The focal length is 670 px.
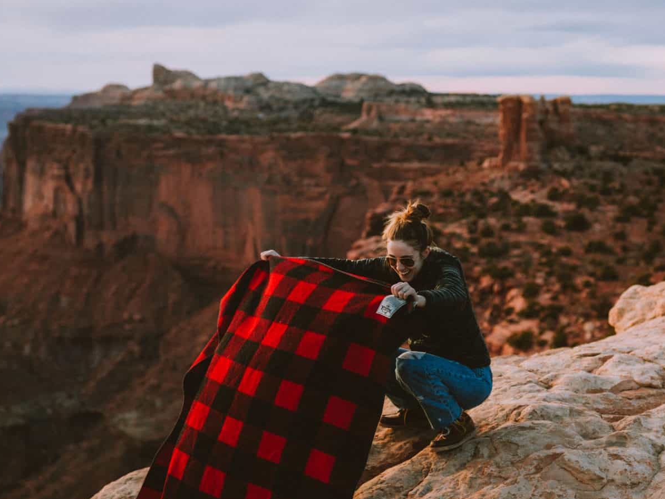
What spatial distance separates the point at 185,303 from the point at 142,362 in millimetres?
4500

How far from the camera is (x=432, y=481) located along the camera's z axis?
4.13 m

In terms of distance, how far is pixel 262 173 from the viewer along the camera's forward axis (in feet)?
115

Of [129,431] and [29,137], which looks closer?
[129,431]

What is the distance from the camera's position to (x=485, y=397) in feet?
14.2

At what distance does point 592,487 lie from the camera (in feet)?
12.2

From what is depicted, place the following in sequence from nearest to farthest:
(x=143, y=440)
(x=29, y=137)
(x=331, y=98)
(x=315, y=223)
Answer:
(x=143, y=440), (x=315, y=223), (x=29, y=137), (x=331, y=98)

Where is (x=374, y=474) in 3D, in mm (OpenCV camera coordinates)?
(288, 1517, 4540)

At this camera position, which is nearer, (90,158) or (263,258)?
(263,258)

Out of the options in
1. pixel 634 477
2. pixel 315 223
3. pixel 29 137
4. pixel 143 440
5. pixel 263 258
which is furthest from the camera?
pixel 29 137

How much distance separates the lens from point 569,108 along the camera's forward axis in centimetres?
2697

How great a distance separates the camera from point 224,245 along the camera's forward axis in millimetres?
36646

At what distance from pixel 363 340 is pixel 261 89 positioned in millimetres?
66517

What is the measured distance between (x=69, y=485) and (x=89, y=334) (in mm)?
12185

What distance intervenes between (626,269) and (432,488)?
15768 millimetres

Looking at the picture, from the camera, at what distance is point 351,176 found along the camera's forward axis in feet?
112

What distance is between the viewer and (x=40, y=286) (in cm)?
3648

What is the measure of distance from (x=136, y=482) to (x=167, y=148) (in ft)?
109

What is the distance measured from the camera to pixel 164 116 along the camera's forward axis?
4587 cm

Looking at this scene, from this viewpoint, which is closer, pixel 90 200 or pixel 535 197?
pixel 535 197

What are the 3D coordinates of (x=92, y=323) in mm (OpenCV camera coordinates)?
(-11631, 3597, 34018)

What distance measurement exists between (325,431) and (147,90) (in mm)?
77029

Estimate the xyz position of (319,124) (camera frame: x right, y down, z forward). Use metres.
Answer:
(-0.77, -8.04, 43.18)
